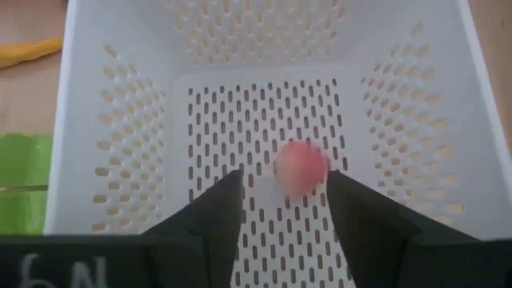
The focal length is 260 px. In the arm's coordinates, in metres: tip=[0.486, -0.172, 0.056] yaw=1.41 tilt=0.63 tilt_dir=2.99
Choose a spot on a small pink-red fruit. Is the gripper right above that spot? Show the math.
Small pink-red fruit: at (302, 169)
Spot straight below the gripper: (272, 196)
Gap right in the picture: about 0.019 m
Gap up in the picture: about 0.016 m
Picture right, in the arm's axes = (cos(yaw), sin(yaw)) = (cos(1.41), sin(1.41)) = (0.160, 0.987)
Picture up, in the arm's axes = (-sin(yaw), cos(yaw)) = (-0.987, 0.160)
Move = gap right * picture right + gap up * picture up = 0.019 * (0.160, 0.987) + 0.016 * (-0.987, 0.160) = (-0.013, 0.021) m
Goal = tip + move = (0.486, -0.172) + (-0.013, 0.021) = (0.473, -0.151) m
Distance to move = sqrt((-0.013)^2 + 0.021^2) = 0.025 m
Lined up (within 0.02 m)? 0.025 >= 0.02, so no
